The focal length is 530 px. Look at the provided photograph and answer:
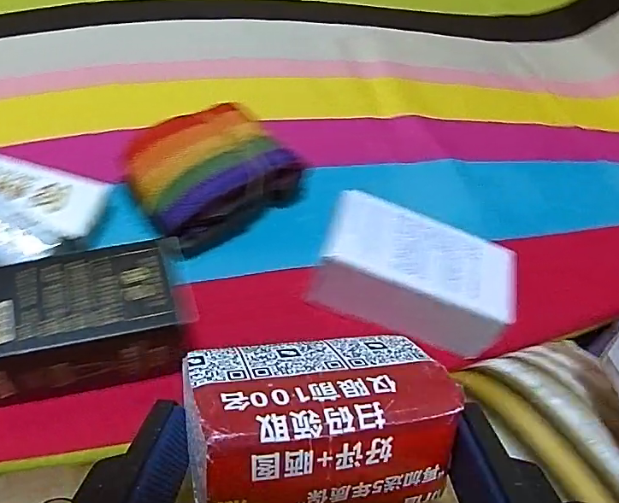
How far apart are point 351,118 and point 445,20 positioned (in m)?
0.227

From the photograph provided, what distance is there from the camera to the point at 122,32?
1.108 feet

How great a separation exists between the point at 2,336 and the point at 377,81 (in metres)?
0.298

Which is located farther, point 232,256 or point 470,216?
point 470,216

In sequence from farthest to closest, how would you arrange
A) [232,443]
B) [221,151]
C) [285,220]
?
[285,220] → [221,151] → [232,443]

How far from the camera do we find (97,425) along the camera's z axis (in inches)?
7.00

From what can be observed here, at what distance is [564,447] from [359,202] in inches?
5.16

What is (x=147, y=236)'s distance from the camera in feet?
0.768

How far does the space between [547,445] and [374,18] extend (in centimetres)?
38.7

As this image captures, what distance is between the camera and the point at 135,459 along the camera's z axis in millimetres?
88

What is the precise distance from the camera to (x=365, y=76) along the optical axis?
0.362m

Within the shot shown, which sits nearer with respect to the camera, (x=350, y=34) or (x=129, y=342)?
(x=129, y=342)

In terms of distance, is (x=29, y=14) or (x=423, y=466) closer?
(x=423, y=466)

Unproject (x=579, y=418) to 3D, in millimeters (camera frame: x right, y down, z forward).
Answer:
(104, 64, 177)

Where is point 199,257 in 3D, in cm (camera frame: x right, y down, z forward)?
(-5.0, 0.3, 23.5)

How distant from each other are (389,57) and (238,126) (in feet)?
0.647

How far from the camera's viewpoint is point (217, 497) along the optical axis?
9.5 cm

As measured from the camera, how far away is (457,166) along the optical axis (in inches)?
12.64

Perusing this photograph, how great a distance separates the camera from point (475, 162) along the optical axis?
0.329m

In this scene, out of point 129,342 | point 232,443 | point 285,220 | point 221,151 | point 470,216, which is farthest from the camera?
point 470,216

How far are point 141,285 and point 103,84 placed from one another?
0.183 m

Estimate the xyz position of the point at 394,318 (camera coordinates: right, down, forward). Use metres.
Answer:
(0.037, 0.029, 0.224)

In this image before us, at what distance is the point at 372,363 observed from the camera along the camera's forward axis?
0.111 meters
